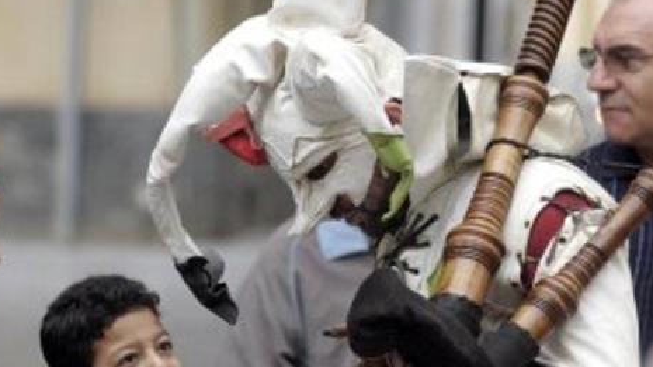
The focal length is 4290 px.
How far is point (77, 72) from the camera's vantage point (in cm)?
3270

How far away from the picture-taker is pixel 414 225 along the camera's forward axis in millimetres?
6095

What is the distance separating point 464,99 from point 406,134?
5.6 inches

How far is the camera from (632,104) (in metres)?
7.61

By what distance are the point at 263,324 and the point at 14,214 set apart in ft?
81.8

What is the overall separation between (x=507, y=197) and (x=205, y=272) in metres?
0.60

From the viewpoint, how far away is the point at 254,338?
8.13 m

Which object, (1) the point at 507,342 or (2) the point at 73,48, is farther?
(2) the point at 73,48

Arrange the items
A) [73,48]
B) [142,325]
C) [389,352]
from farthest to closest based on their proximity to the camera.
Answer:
[73,48], [142,325], [389,352]

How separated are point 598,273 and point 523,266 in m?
0.10

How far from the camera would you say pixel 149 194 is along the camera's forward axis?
20.5ft

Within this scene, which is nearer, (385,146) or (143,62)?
(385,146)

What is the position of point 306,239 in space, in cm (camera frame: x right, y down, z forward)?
(-4, 11, 814)

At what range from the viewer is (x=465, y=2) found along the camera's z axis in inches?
1415

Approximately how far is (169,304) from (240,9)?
11064mm

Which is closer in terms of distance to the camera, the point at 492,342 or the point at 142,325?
the point at 492,342

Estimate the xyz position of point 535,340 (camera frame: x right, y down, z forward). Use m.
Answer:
(0.27, 0.21, 5.63)

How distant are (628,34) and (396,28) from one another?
3081 cm

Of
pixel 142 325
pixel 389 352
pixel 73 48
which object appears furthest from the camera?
pixel 73 48

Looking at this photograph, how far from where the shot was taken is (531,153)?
238 inches

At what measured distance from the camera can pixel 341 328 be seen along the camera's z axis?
6.15 meters

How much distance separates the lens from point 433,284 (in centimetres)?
588

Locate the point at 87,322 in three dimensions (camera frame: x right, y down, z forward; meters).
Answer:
(-0.38, 0.22, 6.86)
